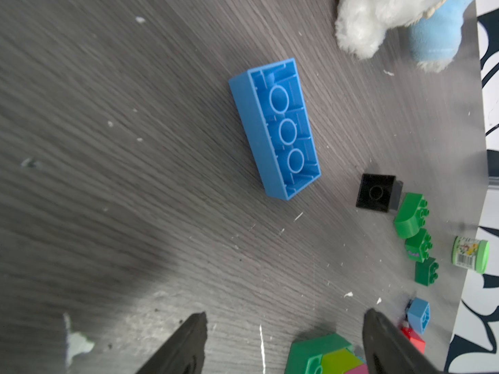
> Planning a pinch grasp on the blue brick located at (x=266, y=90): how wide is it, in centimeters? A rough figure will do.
~4 centimeters.
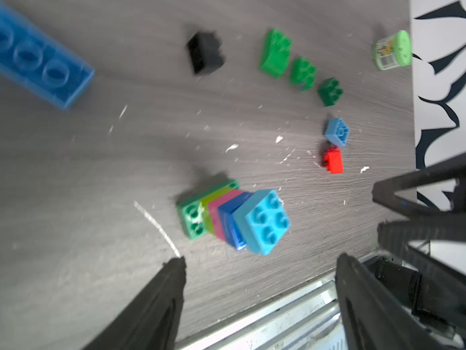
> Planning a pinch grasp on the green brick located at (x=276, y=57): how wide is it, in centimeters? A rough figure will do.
~4 centimeters.
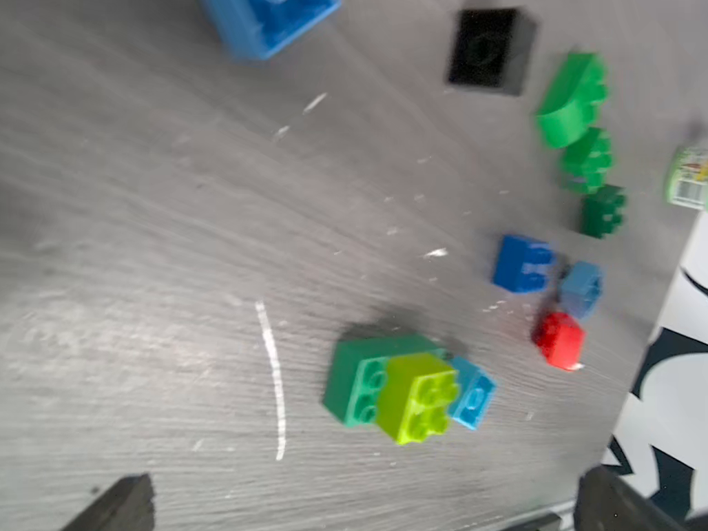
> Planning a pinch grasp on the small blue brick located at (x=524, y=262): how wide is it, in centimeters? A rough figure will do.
~3 centimeters.
